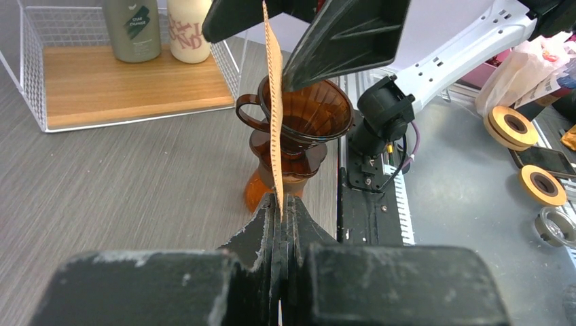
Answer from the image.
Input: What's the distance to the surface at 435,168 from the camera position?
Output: 60.8cm
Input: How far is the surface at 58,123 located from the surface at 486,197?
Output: 77.9cm
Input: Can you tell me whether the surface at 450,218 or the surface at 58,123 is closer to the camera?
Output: the surface at 58,123
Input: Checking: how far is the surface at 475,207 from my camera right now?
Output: 57.2cm
